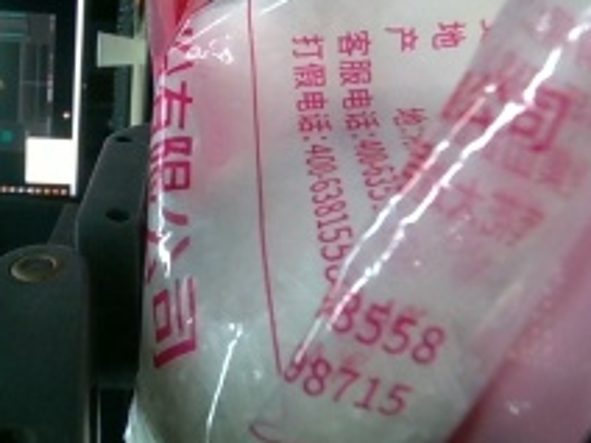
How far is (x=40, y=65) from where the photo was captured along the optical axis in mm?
1620

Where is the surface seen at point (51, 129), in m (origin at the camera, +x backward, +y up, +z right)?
(-1.661, 0.266, -0.709)

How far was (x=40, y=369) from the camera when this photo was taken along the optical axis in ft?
0.19

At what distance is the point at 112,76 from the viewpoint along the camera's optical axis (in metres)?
1.67

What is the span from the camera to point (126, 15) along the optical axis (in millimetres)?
1446

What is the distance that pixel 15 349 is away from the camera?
59mm

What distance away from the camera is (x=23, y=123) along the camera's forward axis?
164.1 centimetres

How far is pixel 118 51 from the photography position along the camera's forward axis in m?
1.34

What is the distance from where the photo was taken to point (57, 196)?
67.74 inches

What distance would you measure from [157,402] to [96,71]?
1.74m

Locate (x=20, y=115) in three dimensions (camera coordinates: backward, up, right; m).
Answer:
(-1.635, 0.304, -0.793)

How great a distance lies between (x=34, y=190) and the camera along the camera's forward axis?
1698mm

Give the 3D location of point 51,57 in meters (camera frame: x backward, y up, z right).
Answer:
(-1.622, 0.471, -0.699)
